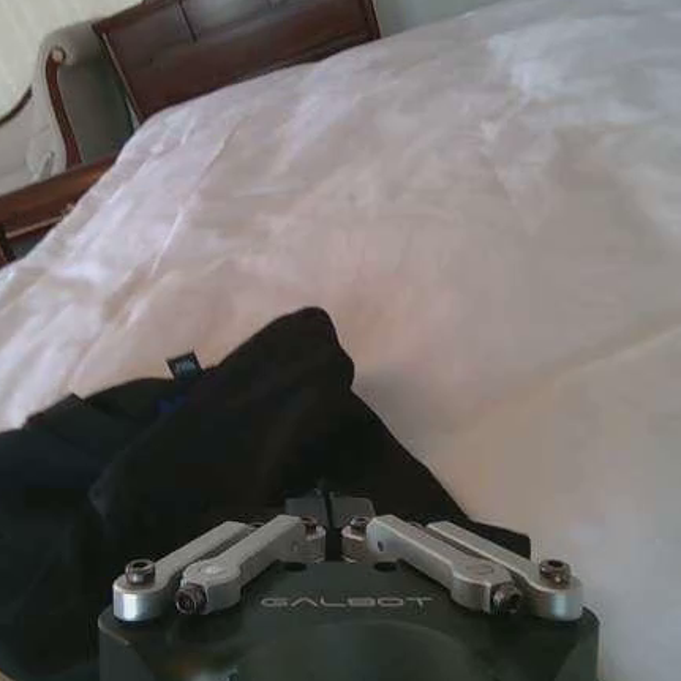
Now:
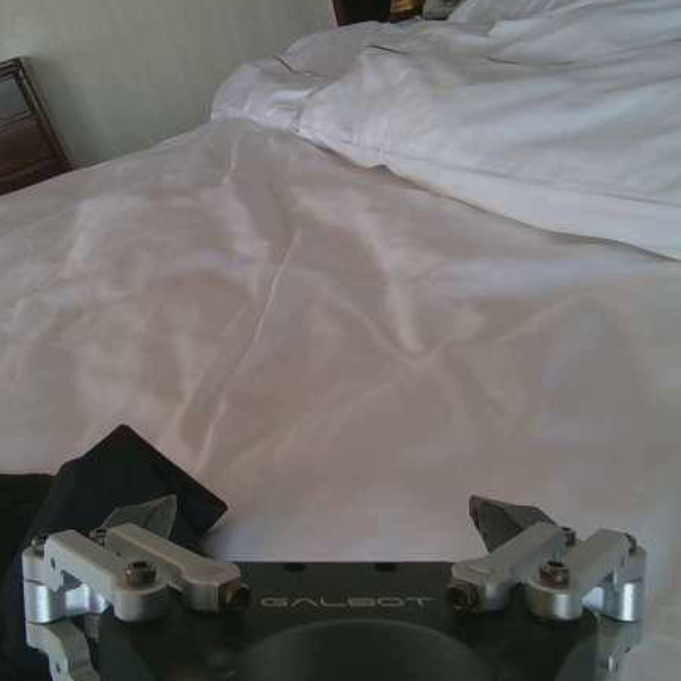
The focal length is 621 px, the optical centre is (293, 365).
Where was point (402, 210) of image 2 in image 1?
out of view
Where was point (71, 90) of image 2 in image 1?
out of view
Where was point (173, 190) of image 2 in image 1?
[654, 7]
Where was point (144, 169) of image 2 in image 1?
[564, 2]
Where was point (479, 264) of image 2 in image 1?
out of view
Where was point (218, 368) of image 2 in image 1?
out of view
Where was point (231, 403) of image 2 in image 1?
out of view
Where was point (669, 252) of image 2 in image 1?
out of view
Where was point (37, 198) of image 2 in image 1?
[416, 42]
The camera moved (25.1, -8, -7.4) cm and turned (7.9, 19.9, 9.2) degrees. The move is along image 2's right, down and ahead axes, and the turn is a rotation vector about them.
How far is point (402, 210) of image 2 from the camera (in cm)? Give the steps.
In image 1: out of view, so can't triangulate
Depth ≈ 62.3 cm
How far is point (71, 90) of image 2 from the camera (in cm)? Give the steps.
In image 1: out of view, so can't triangulate
Depth ≈ 302.1 cm
